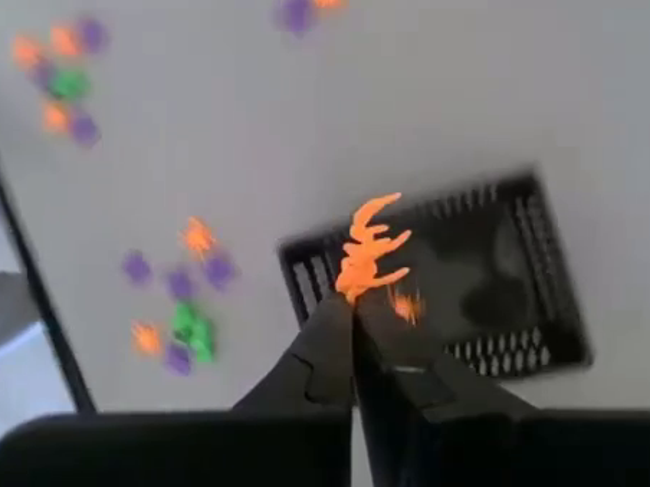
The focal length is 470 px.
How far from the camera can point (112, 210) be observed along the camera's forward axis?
1.285 ft

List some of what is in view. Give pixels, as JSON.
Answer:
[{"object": "orange spider", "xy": [367, 244]}]

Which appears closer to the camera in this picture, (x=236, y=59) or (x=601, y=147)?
(x=601, y=147)

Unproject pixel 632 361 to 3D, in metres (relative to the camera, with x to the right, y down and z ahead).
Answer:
(0.184, 0.071, 0.290)

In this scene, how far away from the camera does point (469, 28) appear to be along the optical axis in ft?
0.993

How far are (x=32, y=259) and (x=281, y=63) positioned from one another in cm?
29.4

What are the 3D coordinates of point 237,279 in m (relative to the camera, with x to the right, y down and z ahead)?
(-0.068, 0.028, 0.361)

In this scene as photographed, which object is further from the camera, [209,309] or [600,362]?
[209,309]

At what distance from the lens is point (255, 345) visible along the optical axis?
36.1 cm

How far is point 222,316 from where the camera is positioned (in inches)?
14.47

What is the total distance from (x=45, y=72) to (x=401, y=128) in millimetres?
322

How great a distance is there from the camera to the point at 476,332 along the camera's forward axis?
30.4 cm

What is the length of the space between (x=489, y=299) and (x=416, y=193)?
0.083 meters

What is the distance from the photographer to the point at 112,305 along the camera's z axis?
398 millimetres

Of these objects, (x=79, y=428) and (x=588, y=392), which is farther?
(x=588, y=392)

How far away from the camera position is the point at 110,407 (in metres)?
0.407

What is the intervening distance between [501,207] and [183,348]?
26.4 centimetres

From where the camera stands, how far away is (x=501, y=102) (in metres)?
0.301
